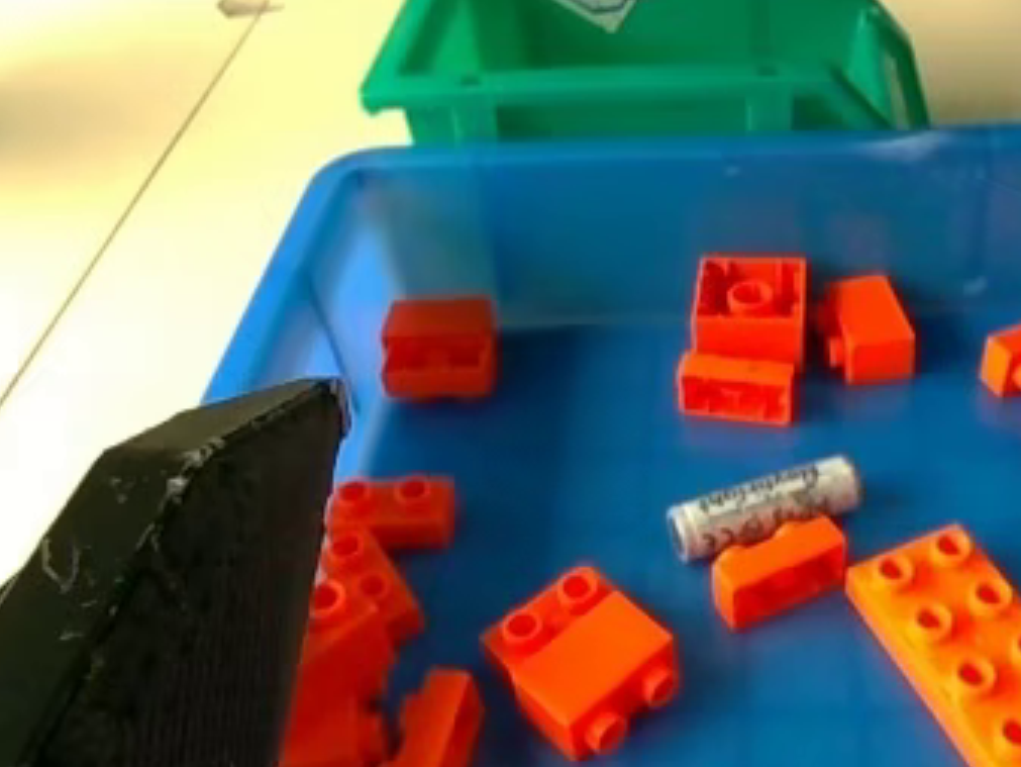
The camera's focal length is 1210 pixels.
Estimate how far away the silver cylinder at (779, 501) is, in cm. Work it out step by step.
Physical span: about 4.6 cm
Edges: (674, 536), (859, 476)
Span in pixels = sqrt((859 - 674)^2 + (536 - 476)^2) = 194 px
Depth = focal length * physical span / span in pixels = 1210 * 4.6 / 194 = 28.7 cm
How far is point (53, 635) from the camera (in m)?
0.061
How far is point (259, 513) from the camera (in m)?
0.080
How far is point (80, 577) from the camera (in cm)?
6.5
